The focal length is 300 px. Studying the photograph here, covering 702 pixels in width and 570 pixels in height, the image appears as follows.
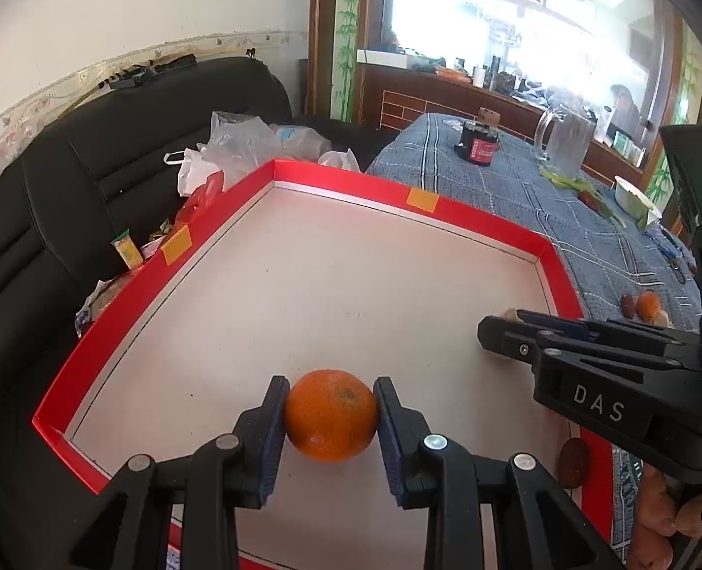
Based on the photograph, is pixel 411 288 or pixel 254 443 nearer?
pixel 254 443

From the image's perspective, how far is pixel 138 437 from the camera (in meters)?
0.094

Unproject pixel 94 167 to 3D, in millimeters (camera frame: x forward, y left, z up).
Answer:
(527, 644, 322)

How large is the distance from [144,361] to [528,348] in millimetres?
177

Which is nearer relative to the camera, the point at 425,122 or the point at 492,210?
the point at 492,210

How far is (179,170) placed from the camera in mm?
728

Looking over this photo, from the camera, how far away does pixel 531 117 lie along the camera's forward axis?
79.0 centimetres

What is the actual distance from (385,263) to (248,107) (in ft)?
3.400

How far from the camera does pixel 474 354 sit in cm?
15.9

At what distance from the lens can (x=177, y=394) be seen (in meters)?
0.113

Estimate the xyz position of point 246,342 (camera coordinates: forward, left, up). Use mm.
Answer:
(140, 51, -28)

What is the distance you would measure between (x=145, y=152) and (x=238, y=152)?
36.2cm

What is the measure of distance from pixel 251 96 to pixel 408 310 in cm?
110.5

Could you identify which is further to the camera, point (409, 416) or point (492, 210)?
point (492, 210)

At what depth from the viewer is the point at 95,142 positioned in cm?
51.3

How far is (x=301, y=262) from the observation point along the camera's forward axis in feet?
0.618

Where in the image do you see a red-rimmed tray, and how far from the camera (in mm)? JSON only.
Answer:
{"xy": [483, 222], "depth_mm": 238}

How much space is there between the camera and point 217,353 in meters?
0.132

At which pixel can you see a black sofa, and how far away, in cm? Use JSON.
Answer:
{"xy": [88, 180], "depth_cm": 52.0}
